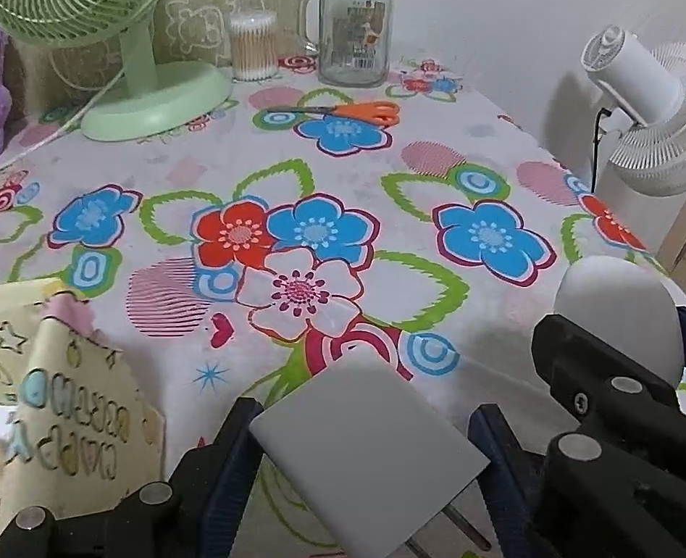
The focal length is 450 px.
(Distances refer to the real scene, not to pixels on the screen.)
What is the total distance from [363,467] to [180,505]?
4.0cm

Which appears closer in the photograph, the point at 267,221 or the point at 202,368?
the point at 202,368

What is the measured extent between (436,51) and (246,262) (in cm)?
49.9

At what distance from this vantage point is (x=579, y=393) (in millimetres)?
88

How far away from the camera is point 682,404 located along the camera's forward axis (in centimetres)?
18.8

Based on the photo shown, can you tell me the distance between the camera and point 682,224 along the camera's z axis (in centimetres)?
99.8

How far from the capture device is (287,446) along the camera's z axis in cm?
9.6

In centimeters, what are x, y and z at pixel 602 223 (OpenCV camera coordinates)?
(19.6, -4.4, 29.6)

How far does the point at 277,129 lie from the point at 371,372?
32.3 centimetres

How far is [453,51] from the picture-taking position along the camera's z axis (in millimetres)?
592

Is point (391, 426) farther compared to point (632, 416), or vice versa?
point (391, 426)

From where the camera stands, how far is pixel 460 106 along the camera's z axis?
0.422 meters

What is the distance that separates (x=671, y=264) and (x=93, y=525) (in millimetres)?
1438

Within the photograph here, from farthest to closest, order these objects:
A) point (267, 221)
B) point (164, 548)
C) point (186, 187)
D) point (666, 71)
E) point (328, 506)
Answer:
1. point (666, 71)
2. point (186, 187)
3. point (267, 221)
4. point (328, 506)
5. point (164, 548)

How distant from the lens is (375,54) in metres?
0.424

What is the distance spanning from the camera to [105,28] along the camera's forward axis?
294mm

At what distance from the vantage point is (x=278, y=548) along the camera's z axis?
0.152 m

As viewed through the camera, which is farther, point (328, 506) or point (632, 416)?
point (328, 506)

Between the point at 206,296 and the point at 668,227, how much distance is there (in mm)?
1343

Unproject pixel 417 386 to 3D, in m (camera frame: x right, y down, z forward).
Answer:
(0.035, 0.051, 0.204)

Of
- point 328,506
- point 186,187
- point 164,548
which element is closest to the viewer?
point 164,548

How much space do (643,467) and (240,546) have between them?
6.08 inches

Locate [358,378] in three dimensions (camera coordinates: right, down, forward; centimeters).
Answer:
(0.4, 2.4, 10.5)
